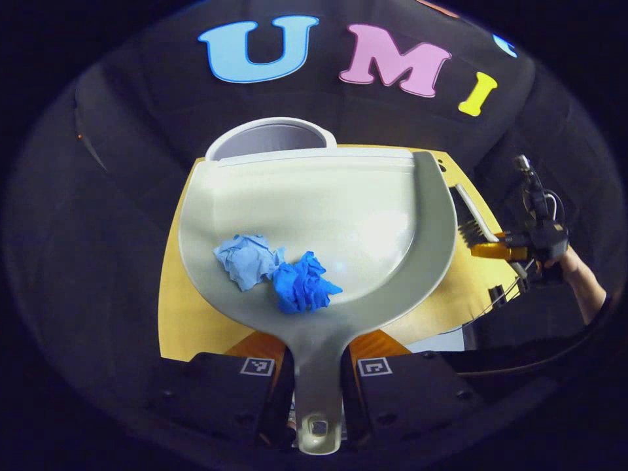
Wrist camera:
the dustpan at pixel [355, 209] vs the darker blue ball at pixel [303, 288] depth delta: 2.4 centimeters.
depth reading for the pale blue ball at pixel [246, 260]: 14.9 centimeters.
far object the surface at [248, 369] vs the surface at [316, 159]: The surface at [316, 159].
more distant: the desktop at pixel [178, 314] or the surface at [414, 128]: The surface at [414, 128].
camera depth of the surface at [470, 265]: 41.6 centimeters.
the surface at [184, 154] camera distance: 51.1 centimeters.
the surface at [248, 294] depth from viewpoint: 14.1 centimeters.
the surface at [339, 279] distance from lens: 15.2 centimeters.
